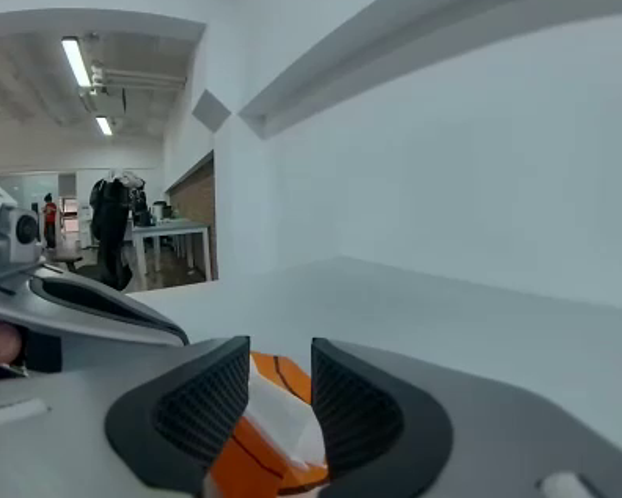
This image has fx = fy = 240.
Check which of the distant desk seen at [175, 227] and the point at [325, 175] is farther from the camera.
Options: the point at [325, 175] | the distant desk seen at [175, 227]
the distant desk seen at [175, 227]
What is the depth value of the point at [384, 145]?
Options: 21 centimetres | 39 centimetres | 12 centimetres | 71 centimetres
71 centimetres
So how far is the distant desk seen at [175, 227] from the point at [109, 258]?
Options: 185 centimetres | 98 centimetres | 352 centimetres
98 centimetres
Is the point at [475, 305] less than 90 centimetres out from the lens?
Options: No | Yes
Yes
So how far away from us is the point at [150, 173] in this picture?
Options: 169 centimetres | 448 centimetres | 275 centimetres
448 centimetres
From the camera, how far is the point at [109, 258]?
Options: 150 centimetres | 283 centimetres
150 centimetres
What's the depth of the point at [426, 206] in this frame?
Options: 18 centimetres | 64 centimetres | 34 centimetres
64 centimetres
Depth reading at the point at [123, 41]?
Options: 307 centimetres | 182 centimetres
182 centimetres
